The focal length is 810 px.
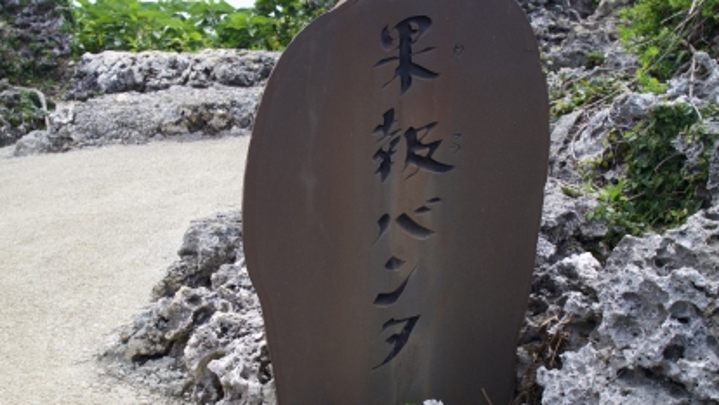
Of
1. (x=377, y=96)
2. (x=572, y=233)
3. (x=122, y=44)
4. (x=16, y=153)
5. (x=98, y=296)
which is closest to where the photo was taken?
(x=377, y=96)

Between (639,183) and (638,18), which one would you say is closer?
(639,183)

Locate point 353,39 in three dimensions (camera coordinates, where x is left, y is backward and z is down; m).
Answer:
(0.02, -2.55, -0.51)

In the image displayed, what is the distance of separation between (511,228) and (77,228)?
3.67m

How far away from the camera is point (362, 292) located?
9.03 feet

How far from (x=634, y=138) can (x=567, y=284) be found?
103 centimetres

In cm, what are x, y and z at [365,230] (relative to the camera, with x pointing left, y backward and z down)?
(-2, -270, 9)

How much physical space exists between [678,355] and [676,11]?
290cm

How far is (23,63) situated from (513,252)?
7590 mm

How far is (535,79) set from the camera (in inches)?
110

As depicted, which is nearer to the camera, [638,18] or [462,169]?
[462,169]

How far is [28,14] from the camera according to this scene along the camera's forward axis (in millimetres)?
9238

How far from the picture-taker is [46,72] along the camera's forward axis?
9100 millimetres

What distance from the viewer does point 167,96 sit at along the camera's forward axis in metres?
8.00

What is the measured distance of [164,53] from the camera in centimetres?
890

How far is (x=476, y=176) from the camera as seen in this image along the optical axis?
2.78 meters

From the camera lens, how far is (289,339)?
275 cm

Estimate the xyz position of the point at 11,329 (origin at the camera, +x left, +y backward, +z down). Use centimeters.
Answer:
(185, -416, 67)

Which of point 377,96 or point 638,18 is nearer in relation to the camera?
point 377,96

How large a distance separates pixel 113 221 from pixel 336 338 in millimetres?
3312

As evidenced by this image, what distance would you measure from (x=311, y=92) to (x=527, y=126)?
77 cm

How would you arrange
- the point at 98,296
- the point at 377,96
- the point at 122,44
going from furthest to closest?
the point at 122,44, the point at 98,296, the point at 377,96

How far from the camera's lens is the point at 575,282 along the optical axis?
3.20 m
